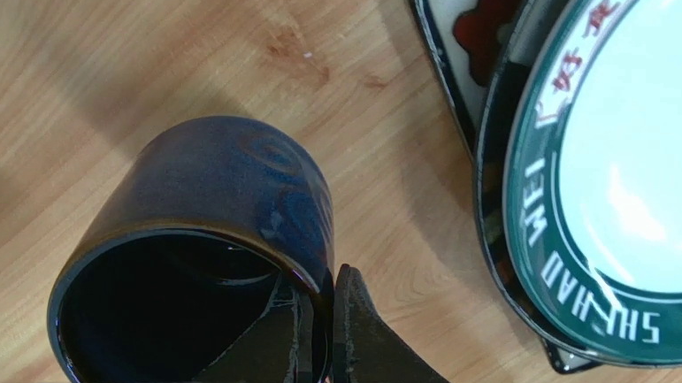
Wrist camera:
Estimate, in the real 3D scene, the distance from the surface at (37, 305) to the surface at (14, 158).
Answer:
Around 6.5cm.
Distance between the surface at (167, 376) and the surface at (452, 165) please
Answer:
Around 13.7cm.
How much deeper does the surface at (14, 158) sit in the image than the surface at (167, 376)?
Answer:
Around 5.4cm.
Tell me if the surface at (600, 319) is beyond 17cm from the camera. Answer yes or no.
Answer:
Yes.
